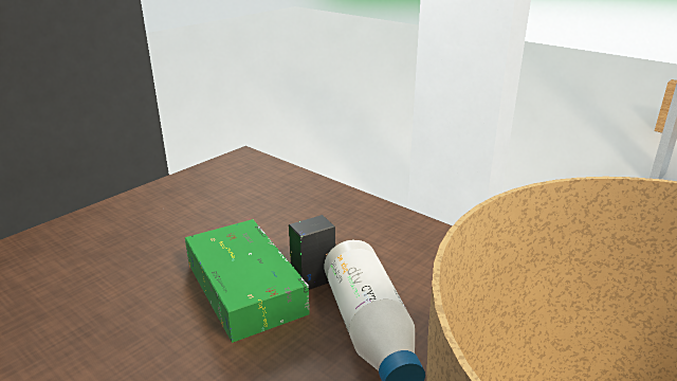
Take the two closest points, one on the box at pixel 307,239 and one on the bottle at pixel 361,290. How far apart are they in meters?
0.004
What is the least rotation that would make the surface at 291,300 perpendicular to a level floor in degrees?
0
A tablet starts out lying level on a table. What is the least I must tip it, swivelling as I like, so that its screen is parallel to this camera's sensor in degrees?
62
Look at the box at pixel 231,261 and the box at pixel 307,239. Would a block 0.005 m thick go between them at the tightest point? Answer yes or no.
yes
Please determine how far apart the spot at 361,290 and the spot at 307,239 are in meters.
0.076
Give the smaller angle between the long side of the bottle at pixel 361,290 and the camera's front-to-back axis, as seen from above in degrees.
14
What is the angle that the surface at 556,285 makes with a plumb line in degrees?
6
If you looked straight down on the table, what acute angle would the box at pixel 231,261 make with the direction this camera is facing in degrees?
29
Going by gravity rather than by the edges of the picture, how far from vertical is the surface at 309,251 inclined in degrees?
0
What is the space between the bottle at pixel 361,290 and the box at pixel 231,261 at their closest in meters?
0.021
